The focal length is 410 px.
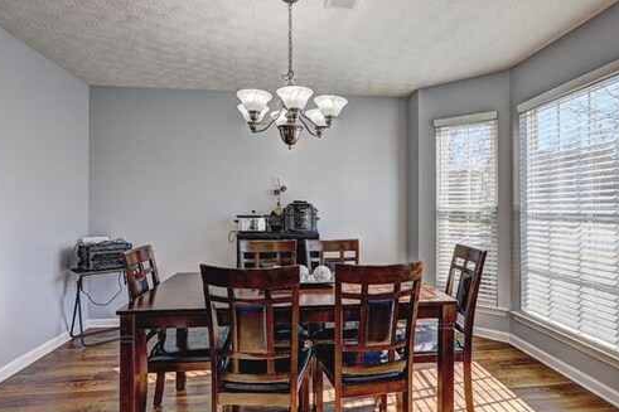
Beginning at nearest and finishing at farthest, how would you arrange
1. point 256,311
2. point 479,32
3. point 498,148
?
point 256,311 < point 479,32 < point 498,148

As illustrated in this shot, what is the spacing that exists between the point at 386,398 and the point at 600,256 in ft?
5.74

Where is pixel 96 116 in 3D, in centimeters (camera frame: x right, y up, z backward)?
(-228, 96, -455)

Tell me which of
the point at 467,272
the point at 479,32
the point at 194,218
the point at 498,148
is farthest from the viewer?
the point at 194,218

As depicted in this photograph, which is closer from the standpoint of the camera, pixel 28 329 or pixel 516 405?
pixel 516 405

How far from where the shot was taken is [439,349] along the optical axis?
211 centimetres

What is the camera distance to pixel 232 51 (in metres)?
3.48

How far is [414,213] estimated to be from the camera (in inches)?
178

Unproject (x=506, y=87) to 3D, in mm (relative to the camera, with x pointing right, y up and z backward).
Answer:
(1877, 1129, -3856)

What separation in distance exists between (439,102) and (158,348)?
3519 mm

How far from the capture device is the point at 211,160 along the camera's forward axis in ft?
15.2

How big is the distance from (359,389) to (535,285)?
90.9 inches

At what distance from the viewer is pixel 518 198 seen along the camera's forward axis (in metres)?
3.68

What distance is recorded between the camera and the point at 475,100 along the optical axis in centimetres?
406

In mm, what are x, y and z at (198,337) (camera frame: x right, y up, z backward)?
(-641, -762, -2431)

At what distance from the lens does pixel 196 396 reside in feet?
9.39

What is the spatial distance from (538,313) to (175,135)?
398 cm

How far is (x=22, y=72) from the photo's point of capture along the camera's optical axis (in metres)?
3.45

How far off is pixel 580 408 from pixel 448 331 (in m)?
1.27

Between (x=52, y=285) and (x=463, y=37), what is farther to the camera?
(x=52, y=285)

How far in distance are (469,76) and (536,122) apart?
868 millimetres

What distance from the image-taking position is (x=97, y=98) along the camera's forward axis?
4.55 m

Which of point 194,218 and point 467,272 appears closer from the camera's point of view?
point 467,272
